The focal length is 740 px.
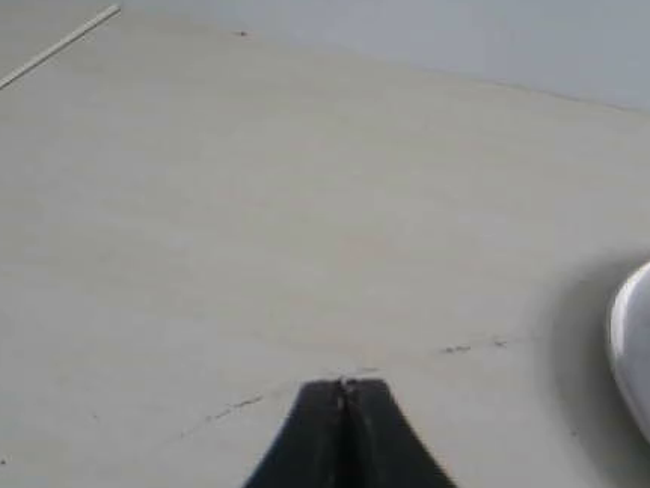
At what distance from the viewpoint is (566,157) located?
561 millimetres

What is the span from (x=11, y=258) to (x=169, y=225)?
87mm

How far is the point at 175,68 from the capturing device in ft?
2.00

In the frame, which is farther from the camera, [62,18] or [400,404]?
[62,18]

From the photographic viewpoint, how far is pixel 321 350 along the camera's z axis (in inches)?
14.50

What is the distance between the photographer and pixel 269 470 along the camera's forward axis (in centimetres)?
8.7

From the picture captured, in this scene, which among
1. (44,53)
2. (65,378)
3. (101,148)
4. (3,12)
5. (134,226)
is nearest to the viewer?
(65,378)

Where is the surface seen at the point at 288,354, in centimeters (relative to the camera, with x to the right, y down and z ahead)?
(-1.8, 5.4, 36.4)

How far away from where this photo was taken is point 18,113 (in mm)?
520

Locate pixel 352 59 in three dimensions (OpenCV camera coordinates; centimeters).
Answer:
(2.4, -16.6, 66.4)

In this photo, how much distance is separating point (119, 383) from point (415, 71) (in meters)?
0.42

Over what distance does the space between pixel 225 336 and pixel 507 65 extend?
400 millimetres

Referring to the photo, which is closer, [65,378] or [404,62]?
[65,378]

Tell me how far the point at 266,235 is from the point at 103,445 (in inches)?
6.50

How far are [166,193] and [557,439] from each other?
26.7 centimetres

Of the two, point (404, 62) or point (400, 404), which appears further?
point (404, 62)

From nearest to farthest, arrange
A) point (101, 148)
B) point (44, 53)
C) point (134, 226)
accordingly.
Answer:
point (134, 226), point (101, 148), point (44, 53)

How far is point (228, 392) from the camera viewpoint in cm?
34.1

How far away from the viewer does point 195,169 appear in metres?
0.49

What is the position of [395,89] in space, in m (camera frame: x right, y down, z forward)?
(0.060, -0.131, 0.626)

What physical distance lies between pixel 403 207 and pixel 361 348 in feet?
0.45

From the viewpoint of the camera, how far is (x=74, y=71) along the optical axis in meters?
0.58

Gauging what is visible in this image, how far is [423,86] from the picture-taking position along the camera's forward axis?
63.7cm
